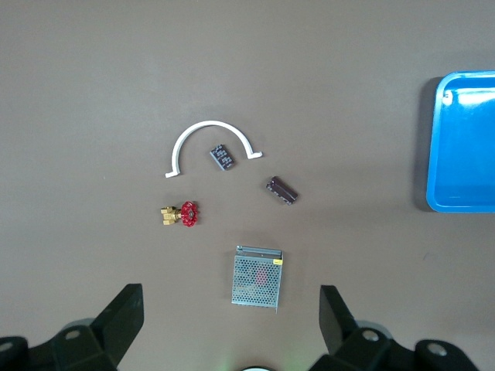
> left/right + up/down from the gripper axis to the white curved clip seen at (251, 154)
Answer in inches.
0.5 in right, 3.6 in up
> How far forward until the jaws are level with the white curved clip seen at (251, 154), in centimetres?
about 43.7 cm
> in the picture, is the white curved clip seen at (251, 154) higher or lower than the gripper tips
higher
